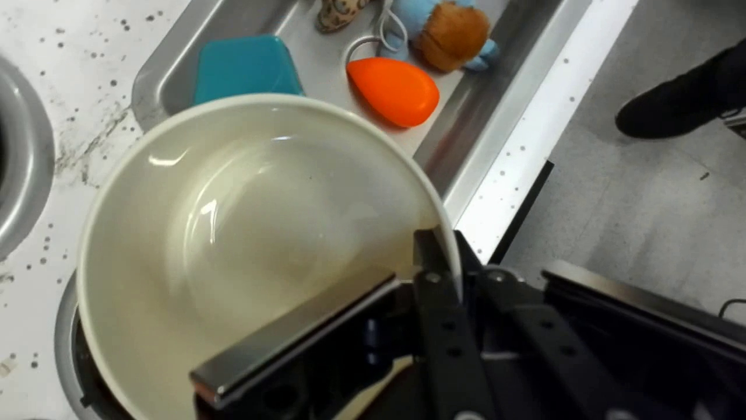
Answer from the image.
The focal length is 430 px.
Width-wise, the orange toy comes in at 38 mm.
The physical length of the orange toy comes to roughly 64 mm.
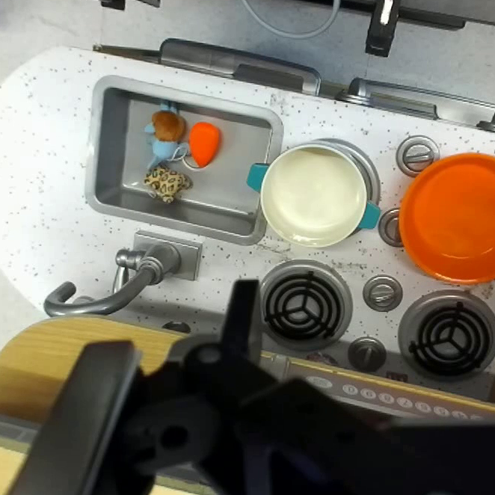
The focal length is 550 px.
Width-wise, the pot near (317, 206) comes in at 131 mm.
